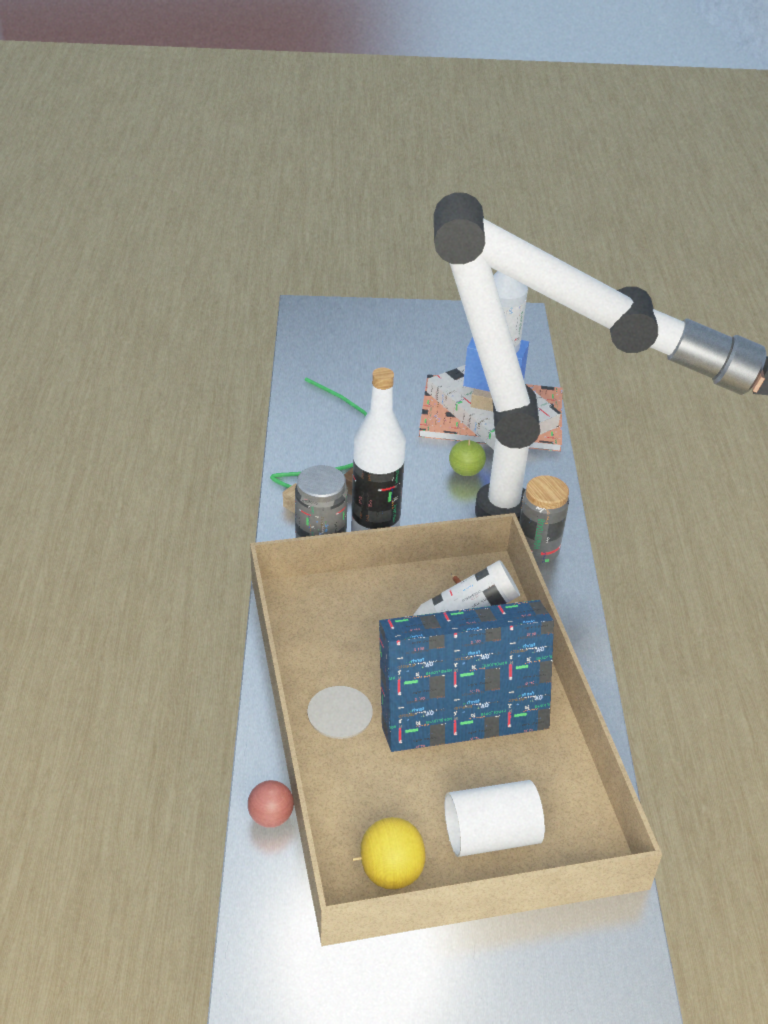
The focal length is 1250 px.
Comparing the spot at (623,861) with the jar at (320,502), the nearer to the camera is the spot at (623,861).
The camera's distance to the coaster at (340,712) comes out to 1.67 m.
The camera sees the ball at (270,803) at a depth of 1.50 m.
The scene depth at the spot at (105,522) is 3.33 m.
Along the camera's viewing axis, the box at (465,674) is 1.58 m out.
The distance between the lens and the spot at (568,722) is 1.67 m.
